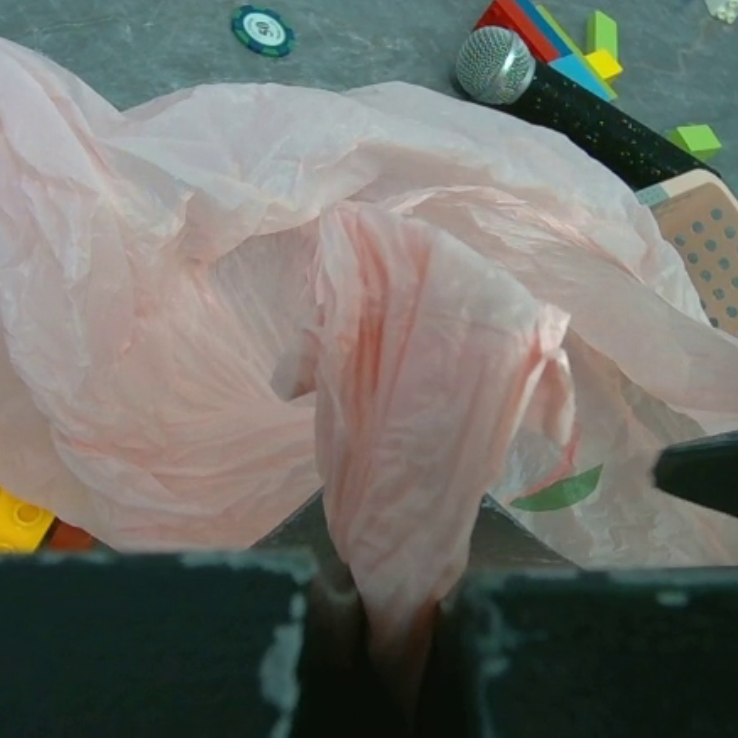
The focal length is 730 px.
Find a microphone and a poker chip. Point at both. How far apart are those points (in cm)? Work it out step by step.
Microphone: pixel (514, 83), depth ≈ 49.7 cm
Poker chip: pixel (260, 29), depth ≈ 44.9 cm
Gap across the image ≈ 16.3 cm
Depth gap = 49.7 − 44.9 = 4.8 cm
Distance = √(gap across the image² + depth gap²) = √(16.3² + 4.8²) = 17.0 cm
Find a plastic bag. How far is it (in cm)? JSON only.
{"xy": [225, 298], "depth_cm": 19.1}
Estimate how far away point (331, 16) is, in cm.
49.1
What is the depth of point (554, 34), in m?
0.56
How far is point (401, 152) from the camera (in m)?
0.23
